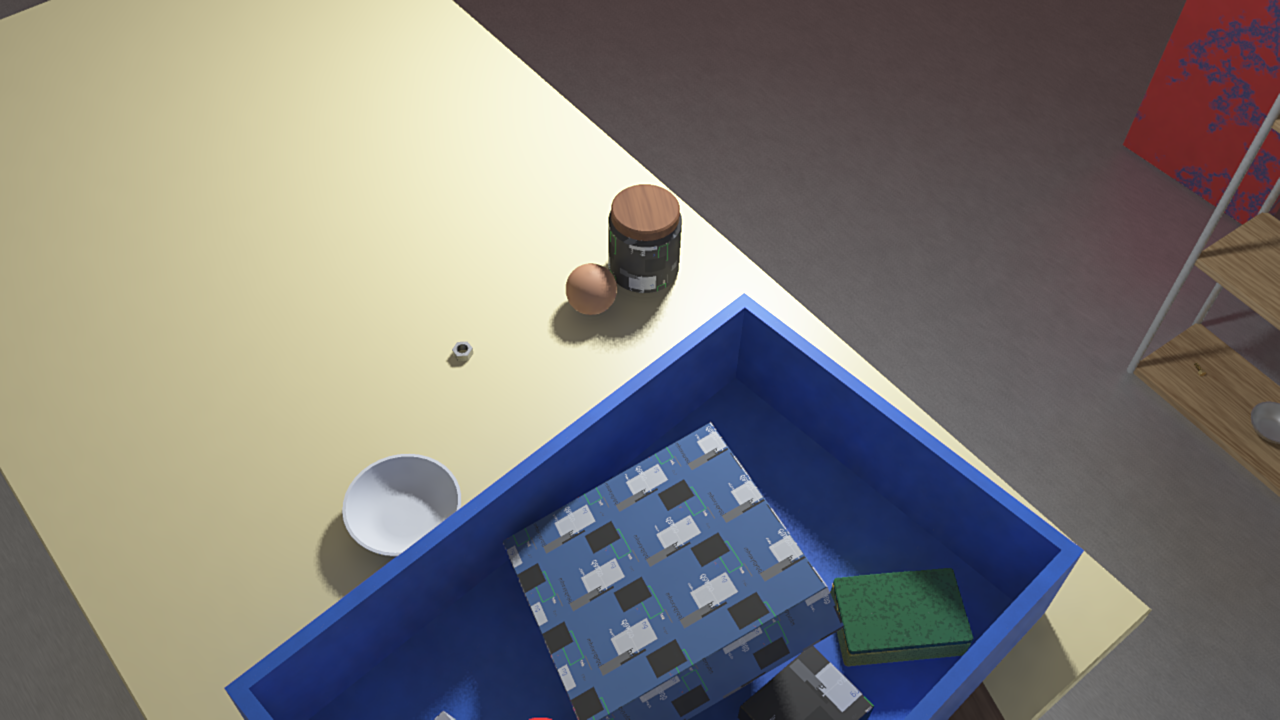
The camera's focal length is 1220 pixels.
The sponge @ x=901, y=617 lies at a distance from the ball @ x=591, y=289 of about 18.6 inches.
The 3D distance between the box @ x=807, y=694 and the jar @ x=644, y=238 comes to 19.9 inches.
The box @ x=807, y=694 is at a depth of 41.8 inches.
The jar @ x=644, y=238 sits 51.3 inches from the camera.
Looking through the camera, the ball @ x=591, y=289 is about 51.7 inches away.
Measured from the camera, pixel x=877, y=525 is 47.1 inches away.
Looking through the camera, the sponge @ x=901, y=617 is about 43.4 inches away.
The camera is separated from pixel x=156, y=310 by 53.1 inches.
